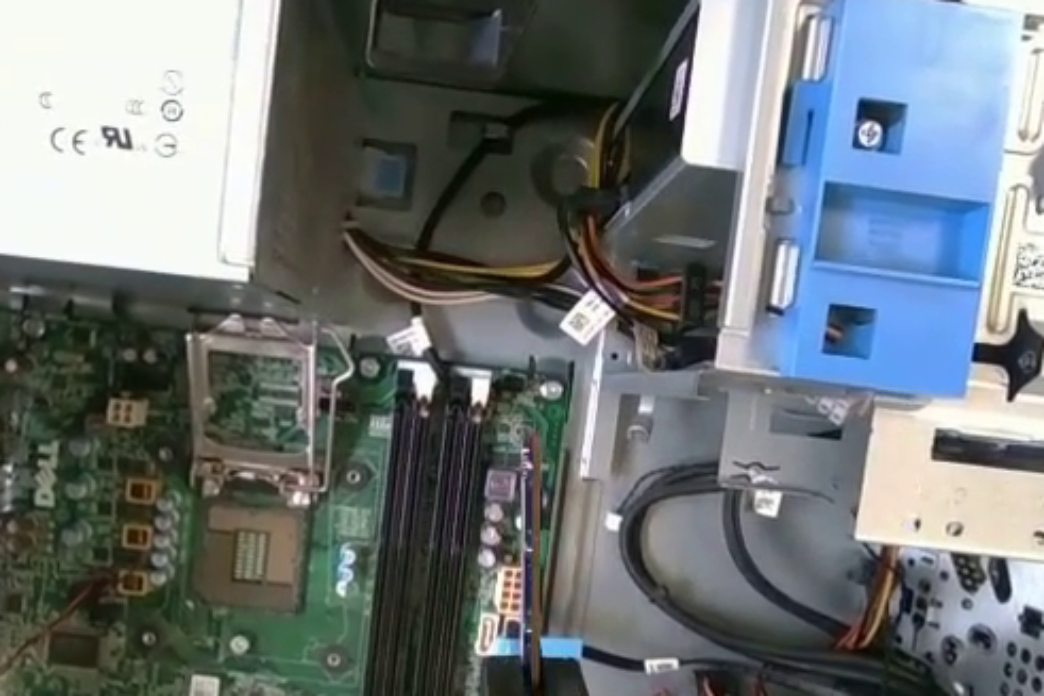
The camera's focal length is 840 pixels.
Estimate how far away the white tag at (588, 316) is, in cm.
31.3
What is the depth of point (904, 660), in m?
0.338
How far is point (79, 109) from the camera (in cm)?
18.4
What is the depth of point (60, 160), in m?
0.184
